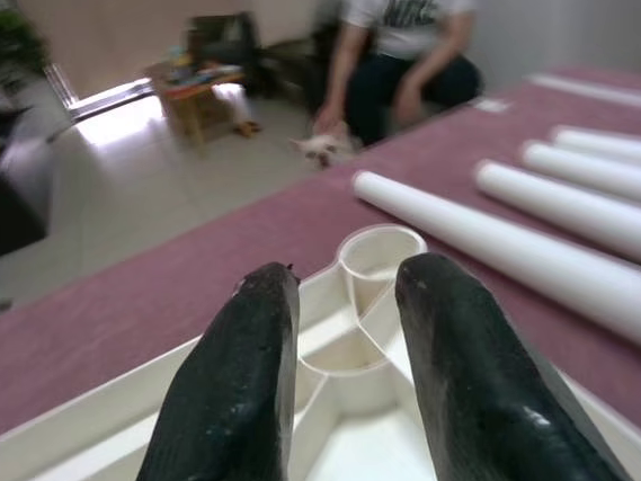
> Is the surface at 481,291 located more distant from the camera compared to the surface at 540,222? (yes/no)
no
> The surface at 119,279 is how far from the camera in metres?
0.425m
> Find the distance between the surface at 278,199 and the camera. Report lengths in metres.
0.490m
